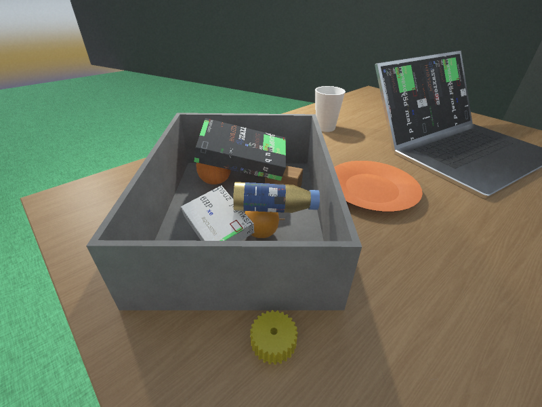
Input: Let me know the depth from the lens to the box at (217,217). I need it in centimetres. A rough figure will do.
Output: 45 centimeters
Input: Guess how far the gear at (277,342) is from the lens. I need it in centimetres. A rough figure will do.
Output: 34 centimeters
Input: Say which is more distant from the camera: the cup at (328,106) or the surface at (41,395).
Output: the surface at (41,395)
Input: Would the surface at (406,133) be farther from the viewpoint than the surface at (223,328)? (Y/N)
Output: Y
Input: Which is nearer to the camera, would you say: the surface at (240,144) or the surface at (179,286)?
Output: the surface at (179,286)
